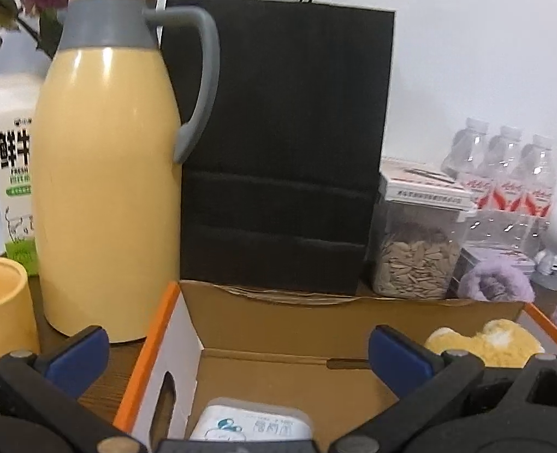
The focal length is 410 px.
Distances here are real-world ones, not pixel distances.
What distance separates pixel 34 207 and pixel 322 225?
0.29m

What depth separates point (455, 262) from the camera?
1.480 feet

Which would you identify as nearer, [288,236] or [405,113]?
[288,236]

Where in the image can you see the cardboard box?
(356, 309)

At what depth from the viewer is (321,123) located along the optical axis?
0.42 metres

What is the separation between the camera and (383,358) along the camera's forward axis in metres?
0.13

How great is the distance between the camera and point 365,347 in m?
0.34

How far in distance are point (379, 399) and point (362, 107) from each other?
281 mm

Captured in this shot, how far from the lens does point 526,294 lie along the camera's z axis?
37.3 centimetres

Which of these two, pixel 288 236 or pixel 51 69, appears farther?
pixel 288 236

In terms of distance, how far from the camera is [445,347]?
24.9cm

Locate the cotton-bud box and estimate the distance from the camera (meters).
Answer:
(250, 425), 0.191 meters

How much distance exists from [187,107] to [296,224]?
6.85 inches

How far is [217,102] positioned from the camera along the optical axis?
0.42m

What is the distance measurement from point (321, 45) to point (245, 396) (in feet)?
1.11

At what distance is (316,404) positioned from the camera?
11.41 inches

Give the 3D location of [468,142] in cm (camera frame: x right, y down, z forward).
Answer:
(26.4, -11.4, 51.2)

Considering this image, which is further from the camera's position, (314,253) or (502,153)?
(502,153)

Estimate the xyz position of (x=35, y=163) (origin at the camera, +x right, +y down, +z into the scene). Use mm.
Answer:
(-192, -51, 281)
